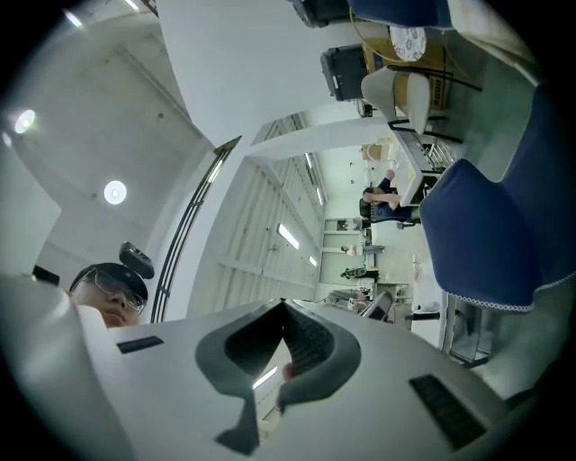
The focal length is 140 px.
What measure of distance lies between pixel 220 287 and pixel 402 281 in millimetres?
3699

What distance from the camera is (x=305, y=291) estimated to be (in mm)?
4767

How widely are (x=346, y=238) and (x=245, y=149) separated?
4407 millimetres

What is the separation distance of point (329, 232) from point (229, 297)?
4.271 meters

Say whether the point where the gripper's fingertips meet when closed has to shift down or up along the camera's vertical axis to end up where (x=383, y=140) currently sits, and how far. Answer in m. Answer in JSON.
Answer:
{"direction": "up", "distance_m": 1.026}

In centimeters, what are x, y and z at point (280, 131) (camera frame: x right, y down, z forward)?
(-9.5, -275.1, 317.8)

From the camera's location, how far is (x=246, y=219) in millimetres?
2244

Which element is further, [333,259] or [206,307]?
[333,259]

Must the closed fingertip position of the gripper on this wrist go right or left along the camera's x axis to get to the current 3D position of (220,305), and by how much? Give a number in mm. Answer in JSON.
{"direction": "left", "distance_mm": 903}

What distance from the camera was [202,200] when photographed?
7.034ft

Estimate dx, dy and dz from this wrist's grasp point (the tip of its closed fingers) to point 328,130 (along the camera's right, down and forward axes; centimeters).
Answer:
(50.5, -122.3, 117.4)

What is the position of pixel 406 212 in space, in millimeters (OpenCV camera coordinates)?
(1449, -258, 1284)

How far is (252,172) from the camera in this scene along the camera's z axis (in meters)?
2.359

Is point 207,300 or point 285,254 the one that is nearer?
point 207,300

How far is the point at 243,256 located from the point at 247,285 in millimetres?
537

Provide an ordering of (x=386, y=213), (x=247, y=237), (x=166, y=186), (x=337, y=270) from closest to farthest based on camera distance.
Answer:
(x=386, y=213)
(x=247, y=237)
(x=166, y=186)
(x=337, y=270)

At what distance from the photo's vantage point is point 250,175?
2.318 metres

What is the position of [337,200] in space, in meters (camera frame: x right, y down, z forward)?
(2.259, -1.422, 5.486)

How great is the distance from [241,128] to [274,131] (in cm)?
80.9

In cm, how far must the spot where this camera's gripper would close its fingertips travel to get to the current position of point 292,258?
387.8

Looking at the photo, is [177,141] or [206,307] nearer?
[206,307]

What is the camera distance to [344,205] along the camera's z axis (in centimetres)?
577.6

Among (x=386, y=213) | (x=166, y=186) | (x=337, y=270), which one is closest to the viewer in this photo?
(x=386, y=213)

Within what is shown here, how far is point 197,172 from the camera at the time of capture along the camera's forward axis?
3.552m

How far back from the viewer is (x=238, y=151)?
6.378 feet

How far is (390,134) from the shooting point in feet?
3.244

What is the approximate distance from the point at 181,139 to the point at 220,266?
4.599 meters
